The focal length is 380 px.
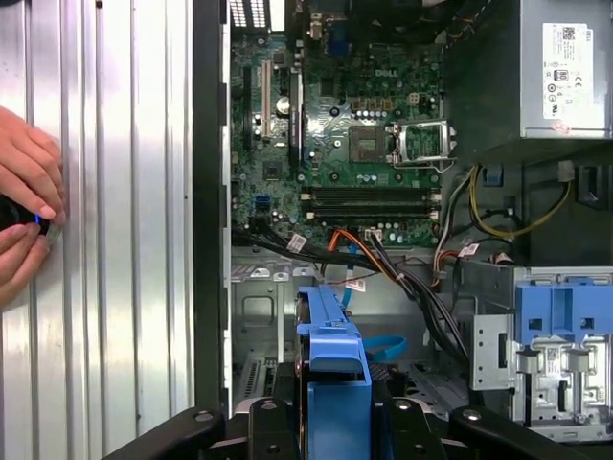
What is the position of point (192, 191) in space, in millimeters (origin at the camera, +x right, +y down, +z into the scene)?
(-80, -31, 275)

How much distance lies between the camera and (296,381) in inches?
5.42

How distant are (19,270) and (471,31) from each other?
1.726 ft

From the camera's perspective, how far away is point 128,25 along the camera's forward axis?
445mm

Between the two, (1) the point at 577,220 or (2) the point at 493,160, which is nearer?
(1) the point at 577,220

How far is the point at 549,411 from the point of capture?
12.21 inches

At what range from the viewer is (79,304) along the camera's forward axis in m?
0.443

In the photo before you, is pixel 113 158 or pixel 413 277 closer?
pixel 413 277

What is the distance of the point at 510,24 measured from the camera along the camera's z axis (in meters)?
0.318

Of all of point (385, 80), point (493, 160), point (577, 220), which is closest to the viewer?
point (577, 220)

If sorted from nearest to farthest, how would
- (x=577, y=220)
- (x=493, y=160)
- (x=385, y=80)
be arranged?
(x=577, y=220) < (x=493, y=160) < (x=385, y=80)

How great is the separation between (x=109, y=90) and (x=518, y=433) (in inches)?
19.67

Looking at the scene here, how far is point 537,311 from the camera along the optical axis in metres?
0.295

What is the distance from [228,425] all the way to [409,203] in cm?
36.8

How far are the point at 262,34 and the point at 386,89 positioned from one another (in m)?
0.155

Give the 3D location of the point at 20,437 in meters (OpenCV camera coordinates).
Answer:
(-0.331, 0.237, 0.440)

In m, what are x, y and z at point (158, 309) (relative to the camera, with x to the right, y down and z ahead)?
(-0.172, 0.088, 0.448)

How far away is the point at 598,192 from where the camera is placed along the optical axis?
311 millimetres

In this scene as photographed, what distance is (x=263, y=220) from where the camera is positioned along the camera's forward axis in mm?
378

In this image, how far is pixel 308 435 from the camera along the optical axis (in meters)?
0.125

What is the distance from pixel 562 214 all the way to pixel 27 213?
55.5 cm

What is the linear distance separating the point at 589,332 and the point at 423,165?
0.753 feet
